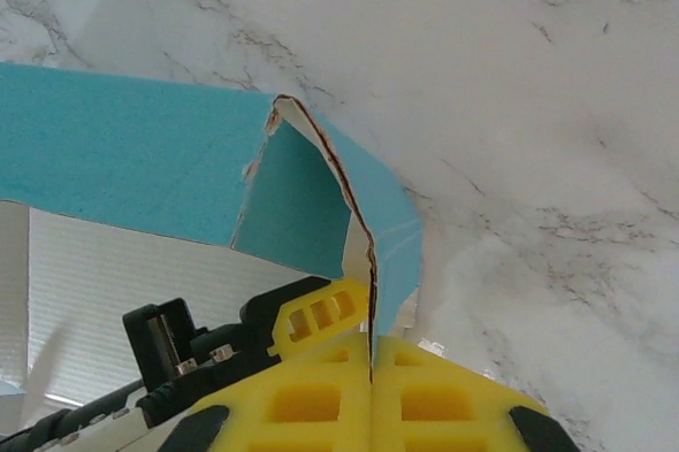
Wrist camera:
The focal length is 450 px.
With the gripper as reference, the paper box at pixel <246, 173> sits to the left.
From the lens, the paper box at pixel <246, 173> is about 3 inches away.
